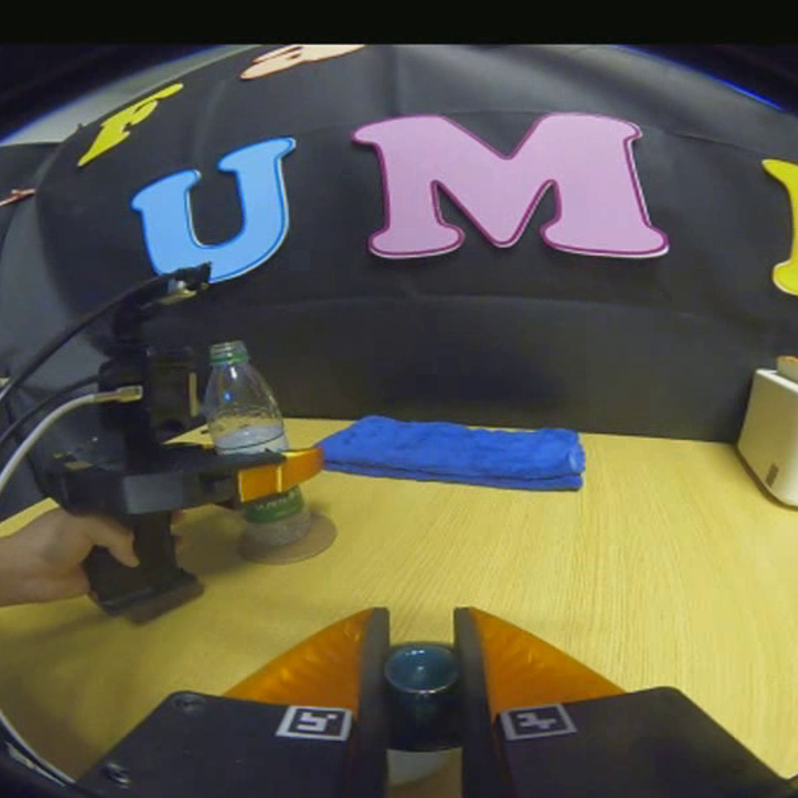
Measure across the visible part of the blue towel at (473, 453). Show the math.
True size: about 36.5 cm
Edge pixels: (318, 444), (583, 461)
Size in the image = sqrt((583 - 318)^2 + (461 - 444)^2) = 266 px
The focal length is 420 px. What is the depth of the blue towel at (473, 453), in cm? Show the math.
Distance from the camera = focal length * true size / size in the image = 420 * 36.5 / 266 = 57.6 cm
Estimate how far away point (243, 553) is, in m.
0.397
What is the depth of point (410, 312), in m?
0.566
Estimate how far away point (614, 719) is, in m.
0.063
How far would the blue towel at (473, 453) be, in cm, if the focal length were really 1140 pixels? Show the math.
Distance from the camera = focal length * true size / size in the image = 1140 * 36.5 / 266 = 156.4 cm
